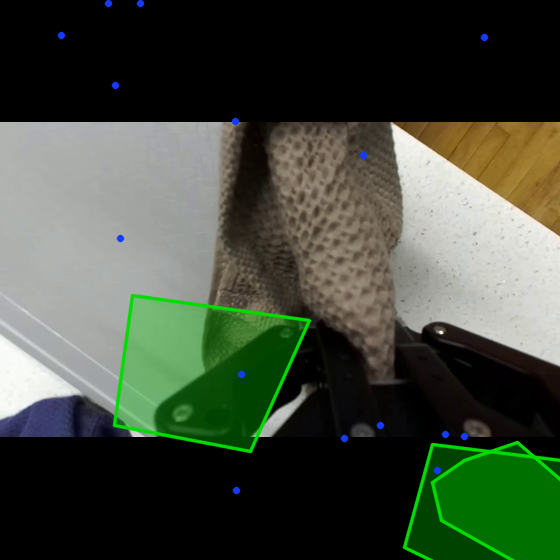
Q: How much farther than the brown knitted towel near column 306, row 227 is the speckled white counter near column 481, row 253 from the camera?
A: 13.5 cm
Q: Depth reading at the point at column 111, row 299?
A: 27.6 cm
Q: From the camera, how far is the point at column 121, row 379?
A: 29.2 cm
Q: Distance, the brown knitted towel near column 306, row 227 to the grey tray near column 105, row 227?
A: 21.8 cm
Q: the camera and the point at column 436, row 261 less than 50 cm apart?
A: yes
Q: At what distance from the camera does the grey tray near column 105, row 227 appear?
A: 26.4 cm
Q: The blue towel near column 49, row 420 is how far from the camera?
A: 26.9 cm
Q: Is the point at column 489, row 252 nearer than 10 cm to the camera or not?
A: no
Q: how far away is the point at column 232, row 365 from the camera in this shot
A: 10.2 cm
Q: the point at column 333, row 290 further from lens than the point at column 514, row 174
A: no
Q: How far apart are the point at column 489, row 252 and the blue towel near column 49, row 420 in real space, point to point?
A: 38.2 cm
